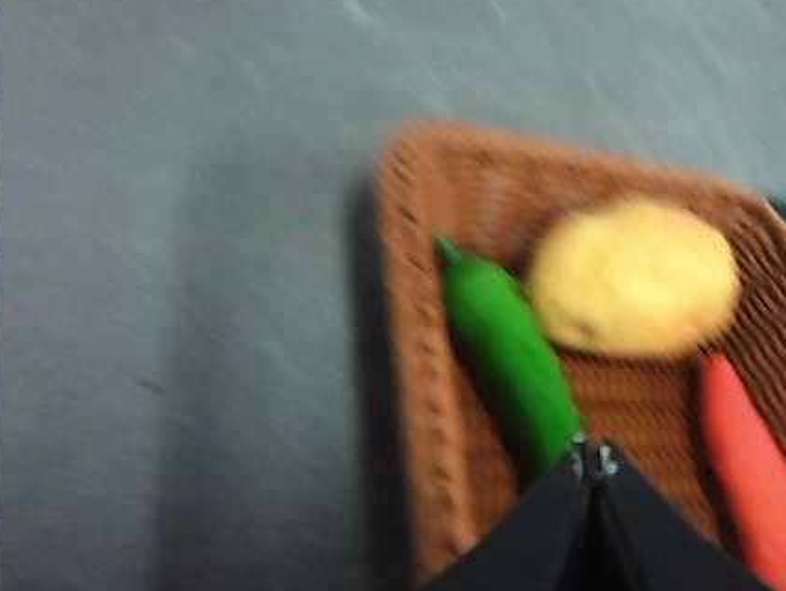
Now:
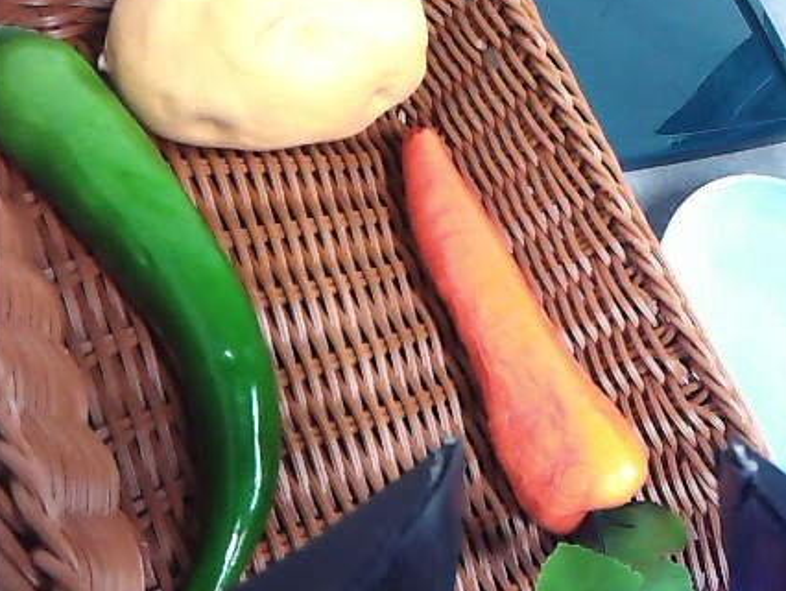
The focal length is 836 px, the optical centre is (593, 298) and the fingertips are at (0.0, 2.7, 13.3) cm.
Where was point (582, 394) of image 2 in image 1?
out of view
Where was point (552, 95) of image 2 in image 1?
out of view
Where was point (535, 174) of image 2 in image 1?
out of view
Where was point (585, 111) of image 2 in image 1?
out of view
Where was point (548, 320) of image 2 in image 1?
out of view
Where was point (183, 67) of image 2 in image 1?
[577, 289]
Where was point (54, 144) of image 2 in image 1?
[487, 325]
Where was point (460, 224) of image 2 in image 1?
[743, 430]
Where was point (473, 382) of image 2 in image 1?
[740, 556]
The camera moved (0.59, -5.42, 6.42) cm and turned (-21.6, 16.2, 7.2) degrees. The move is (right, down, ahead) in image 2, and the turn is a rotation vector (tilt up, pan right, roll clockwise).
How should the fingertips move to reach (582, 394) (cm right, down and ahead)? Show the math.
Same point in image 1: out of view, so can't triangulate
Estimated depth ≈ 25.7 cm
Right of the camera = (x - centre x) · depth / focal length = (582 - 593) · 25.7 / 836 = -0.3 cm
Down from the camera = (y - centre y) · depth / focal length = (394 - 298) · 25.7 / 836 = 3.0 cm
From the fingertips = (right, down, depth) - fingertips = (-0.3, 3.0, 25.7) - (0.0, 2.7, 13.3) = (-0.3, 0.3, 12.4) cm
If I closed now, would that point be between the fingertips? no
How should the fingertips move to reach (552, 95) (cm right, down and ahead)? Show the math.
Same point in image 1: out of view, so can't triangulate
Estimated depth ≈ 29.3 cm
Right of the camera = (x - centre x) · depth / focal length = (552 - 593) · 29.3 / 836 = -1.4 cm
Down from the camera = (y - centre y) · depth / focal length = (95 - 298) · 29.3 / 836 = -7.1 cm
From the fingertips = (right, down, depth) - fingertips = (-1.4, -7.1, 29.3) - (0.0, 2.7, 13.3) = (-1.4, -9.8, 16.0) cm
If I closed now, would that point be between the fingertips? no
